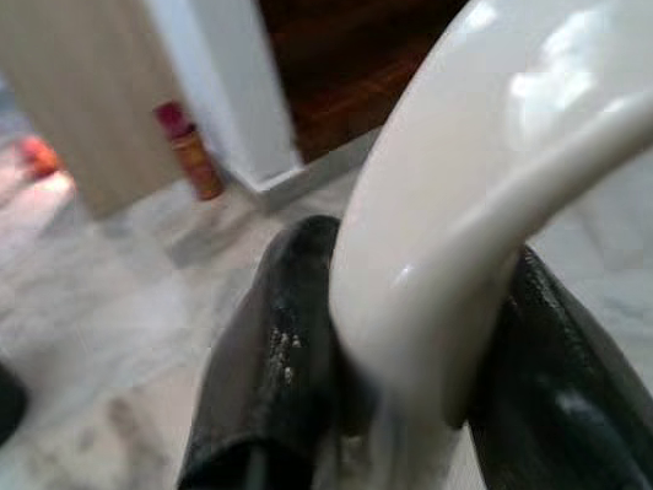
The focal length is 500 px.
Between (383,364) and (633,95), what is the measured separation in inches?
1.75

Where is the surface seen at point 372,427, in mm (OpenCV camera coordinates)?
(6, 25, 68)

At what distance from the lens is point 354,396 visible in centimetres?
6.5

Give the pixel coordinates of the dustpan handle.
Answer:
[512,140]

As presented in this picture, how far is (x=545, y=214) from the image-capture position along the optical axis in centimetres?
6.8

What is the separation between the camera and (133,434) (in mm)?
961

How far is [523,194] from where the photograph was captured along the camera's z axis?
6.7cm

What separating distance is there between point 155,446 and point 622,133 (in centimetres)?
102.1

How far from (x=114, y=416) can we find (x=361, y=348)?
1.088m

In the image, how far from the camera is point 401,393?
0.061m

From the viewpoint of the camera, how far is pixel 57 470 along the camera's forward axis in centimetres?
94.0

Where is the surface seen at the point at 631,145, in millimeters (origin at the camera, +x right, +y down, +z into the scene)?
(38, -12, 62)

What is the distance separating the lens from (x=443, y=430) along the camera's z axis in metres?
0.070

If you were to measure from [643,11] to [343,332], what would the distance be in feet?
0.180

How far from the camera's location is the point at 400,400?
0.062 metres
